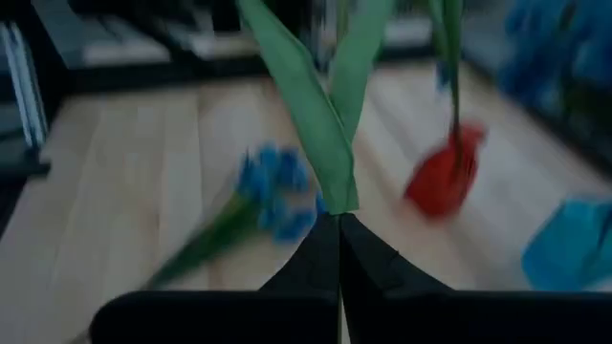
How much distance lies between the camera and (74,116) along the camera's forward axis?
438 millimetres

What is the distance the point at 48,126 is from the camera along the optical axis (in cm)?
41.4

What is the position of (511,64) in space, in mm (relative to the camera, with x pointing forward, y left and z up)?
(225, -148, 80)

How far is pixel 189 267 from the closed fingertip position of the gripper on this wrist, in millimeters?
231

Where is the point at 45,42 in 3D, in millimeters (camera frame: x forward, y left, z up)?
(416, 355, 176)

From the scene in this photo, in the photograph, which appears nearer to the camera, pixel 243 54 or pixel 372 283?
pixel 372 283

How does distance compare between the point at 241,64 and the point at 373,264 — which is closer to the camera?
the point at 373,264

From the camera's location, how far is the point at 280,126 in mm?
449

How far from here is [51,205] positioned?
1.090 ft

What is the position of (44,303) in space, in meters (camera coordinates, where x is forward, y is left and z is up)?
(0.264, 0.226, -0.111)

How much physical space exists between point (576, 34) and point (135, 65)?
0.560 m

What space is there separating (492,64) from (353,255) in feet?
2.088

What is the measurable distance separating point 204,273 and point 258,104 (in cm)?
27.7

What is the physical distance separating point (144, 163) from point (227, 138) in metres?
0.107

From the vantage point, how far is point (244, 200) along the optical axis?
32.7 cm

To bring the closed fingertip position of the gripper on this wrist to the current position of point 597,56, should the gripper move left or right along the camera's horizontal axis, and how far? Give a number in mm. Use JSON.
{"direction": "right", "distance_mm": 155}

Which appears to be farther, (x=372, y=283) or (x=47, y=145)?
(x=47, y=145)

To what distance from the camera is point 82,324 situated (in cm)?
25.4

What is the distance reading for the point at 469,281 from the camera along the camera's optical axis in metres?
0.300

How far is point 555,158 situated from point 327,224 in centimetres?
48.5

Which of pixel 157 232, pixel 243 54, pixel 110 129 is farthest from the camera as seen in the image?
pixel 243 54

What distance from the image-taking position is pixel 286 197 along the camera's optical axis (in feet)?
1.144

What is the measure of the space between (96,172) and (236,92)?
232 mm

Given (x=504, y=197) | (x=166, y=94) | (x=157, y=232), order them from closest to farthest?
(x=157, y=232), (x=504, y=197), (x=166, y=94)

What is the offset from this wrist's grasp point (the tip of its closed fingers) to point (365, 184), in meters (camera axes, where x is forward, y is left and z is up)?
(0.271, -0.059, 0.004)

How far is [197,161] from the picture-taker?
392 millimetres

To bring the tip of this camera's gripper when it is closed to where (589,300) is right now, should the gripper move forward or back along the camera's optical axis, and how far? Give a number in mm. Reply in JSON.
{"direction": "back", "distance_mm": 74}
